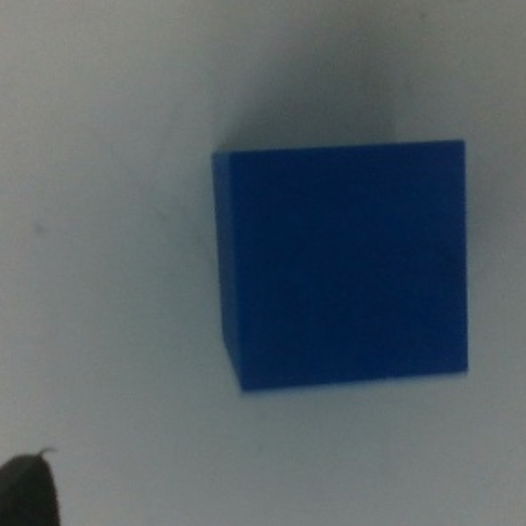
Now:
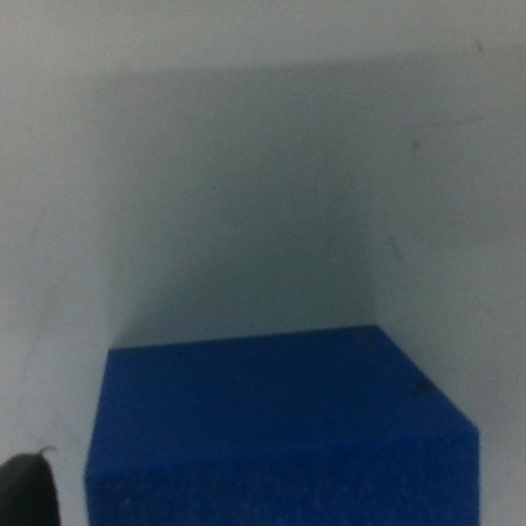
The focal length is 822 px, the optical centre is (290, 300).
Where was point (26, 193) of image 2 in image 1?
[163, 39]
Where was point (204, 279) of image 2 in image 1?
[279, 105]
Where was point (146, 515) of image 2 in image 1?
[261, 189]
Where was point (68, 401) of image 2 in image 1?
[183, 189]
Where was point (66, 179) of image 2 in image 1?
[189, 30]
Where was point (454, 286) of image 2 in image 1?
[450, 118]
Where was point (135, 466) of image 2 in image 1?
[255, 156]
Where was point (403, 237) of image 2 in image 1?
[415, 80]
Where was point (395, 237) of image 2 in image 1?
[410, 80]
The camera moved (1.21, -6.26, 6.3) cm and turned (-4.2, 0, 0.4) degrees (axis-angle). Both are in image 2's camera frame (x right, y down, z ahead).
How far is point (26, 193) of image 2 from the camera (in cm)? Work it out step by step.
Match in image 1: (163, 39)
Lens distortion: small
Without the rotation = (163, 39) rotated by (4.2, 0, -0.4) degrees = (158, -28)
Parallax in y = -28 − 193 = -221 px
Pixels from centre = -28 − 300 = -328 px
Depth = (focal length × move down − pixels from centre × move ahead) ÷ parallax = (822 × (-6.26) − (-328) × 6.3) ÷ (-221) = (-5145.72 − (-2066.4)) ÷ (-221) = -3079.32 ÷ (-221) = 13.9 cm
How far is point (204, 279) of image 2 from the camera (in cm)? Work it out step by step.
Match in image 1: (279, 105)
Lens distortion: small
Without the rotation = (279, 105) rotated by (4.2, 0, -0.4) degrees = (277, 40)
Parallax in y = 40 − 279 = -239 px
Pixels from centre = 40 − 300 = -260 px
Depth = (focal length × move down − pixels from centre × move ahead) ÷ parallax = (822 × (-6.26) − (-260) × 6.3) ÷ (-239) = (-5145.72 − (-1638)) ÷ (-239) = -3507.72 ÷ (-239) = 14.7 cm
